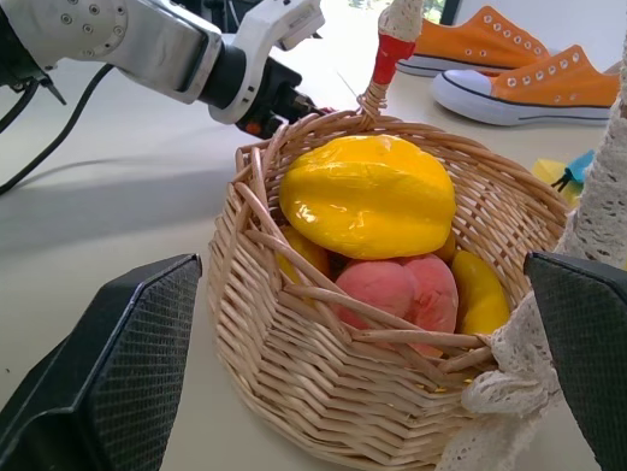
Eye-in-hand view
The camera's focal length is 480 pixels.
Q1. How much extra depth does point x=3, y=204 have over point x=25, y=270? (Unit: cm)
A1. 4 centimetres.

Q2. How much extra depth does point x=507, y=252 have over point x=335, y=287? (Unit: cm)
A2. 13 centimetres.

Q3. How much extra depth does point x=332, y=58 have over point x=96, y=235? (Unit: cm)
A3. 38 centimetres.

Q4. Work out how far point x=96, y=235 is from point x=3, y=204. (Unit: cm)
A4. 8 centimetres.

Q5. Distance of point x=622, y=437 from the lens? (Unit: cm)
A5. 7 centimetres.

Q6. Based on this photo, what's the distance between point x=622, y=437 and point x=507, y=252? (Unit: cm)
A6. 25 centimetres.

Q7. How long would a straight line from point x=335, y=287 to point x=332, y=58 be? (Unit: cm)
A7. 59 centimetres.

